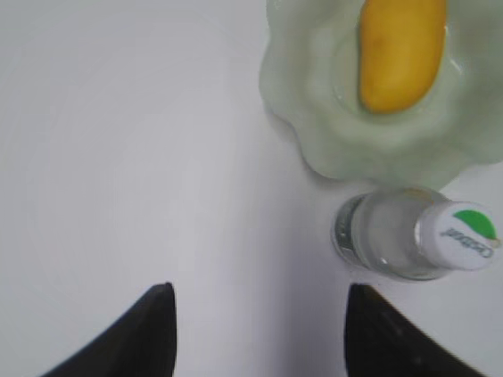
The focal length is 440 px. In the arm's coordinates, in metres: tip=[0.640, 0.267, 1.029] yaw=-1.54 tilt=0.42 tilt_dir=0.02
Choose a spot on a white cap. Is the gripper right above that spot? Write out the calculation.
White cap: at (457, 232)
Where the gripper would land: (252, 258)
Offset right in the picture: about 0.089 m
Offset up in the picture: about 0.026 m
Picture right, in the arm's axes = (cos(yaw), sin(yaw)) = (cos(-1.54), sin(-1.54)) = (0.031, -1.000)
Picture up, in the arm's axes = (-sin(yaw), cos(yaw)) = (1.000, 0.031)
Move = offset right * picture right + offset up * picture up = 0.089 * (0.031, -1.000) + 0.026 * (1.000, 0.031) = (0.029, -0.088) m
New position = tip + move = (0.640, 0.267) + (0.029, -0.088) = (0.669, 0.179) m
Length of the move = sqrt(0.029^2 + (-0.088)^2) = 0.093 m
Lined up (within 0.02 m)? 0.093 >= 0.02, so no
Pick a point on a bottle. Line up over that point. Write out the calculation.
Bottle: at (405, 233)
Where the gripper would land: (252, 258)
Offset right in the picture: about 0.080 m
Offset up in the picture: about 0.025 m
Picture right, in the arm's axes = (cos(yaw), sin(yaw)) = (cos(-1.54), sin(-1.54)) = (0.031, -1.000)
Picture up, in the arm's axes = (-sin(yaw), cos(yaw)) = (1.000, 0.031)
Move = offset right * picture right + offset up * picture up = 0.080 * (0.031, -1.000) + 0.025 * (1.000, 0.031) = (0.027, -0.079) m
New position = tip + move = (0.640, 0.267) + (0.027, -0.079) = (0.667, 0.188) m
Length of the move = sqrt(0.027^2 + (-0.079)^2) = 0.083 m
Lined up before moving (within 0.02 m)? 0.083 >= 0.02, so no
